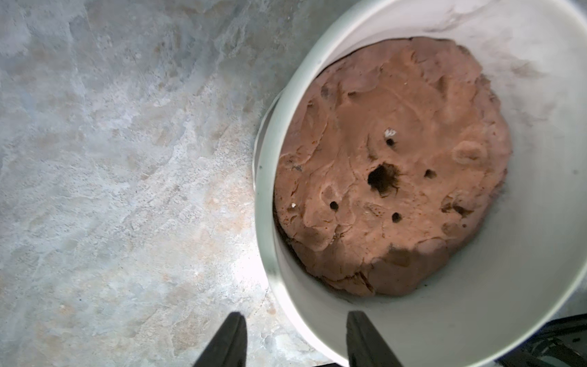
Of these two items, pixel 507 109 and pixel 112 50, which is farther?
pixel 112 50

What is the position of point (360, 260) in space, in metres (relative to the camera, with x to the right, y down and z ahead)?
(0.052, 0.056, 0.176)

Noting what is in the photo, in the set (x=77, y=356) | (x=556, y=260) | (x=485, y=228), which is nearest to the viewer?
(x=556, y=260)

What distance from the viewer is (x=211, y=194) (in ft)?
0.875

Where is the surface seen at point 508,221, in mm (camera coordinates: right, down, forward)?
(165, 27, 173)

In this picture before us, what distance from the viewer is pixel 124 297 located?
10.72 inches

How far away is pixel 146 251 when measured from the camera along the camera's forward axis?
0.877ft

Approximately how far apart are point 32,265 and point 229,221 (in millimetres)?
215

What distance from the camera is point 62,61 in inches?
9.05

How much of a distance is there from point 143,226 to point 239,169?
0.123m

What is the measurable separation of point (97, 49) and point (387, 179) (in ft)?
0.964

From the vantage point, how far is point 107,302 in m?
0.271

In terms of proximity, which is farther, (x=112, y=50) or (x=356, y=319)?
(x=112, y=50)

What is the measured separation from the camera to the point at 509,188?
0.174 metres

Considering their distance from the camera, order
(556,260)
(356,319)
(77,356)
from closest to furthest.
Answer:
1. (356,319)
2. (556,260)
3. (77,356)

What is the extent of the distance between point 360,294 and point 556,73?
0.580 ft

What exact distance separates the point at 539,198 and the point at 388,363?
0.176 metres

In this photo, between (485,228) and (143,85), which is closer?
(485,228)

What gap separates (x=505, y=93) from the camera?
15.6 centimetres

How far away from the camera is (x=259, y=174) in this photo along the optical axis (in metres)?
0.103

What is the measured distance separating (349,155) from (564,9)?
11.6cm

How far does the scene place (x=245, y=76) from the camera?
25.3 cm

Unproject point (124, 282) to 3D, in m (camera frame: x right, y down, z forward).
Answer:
(-0.198, 0.109, 0.270)
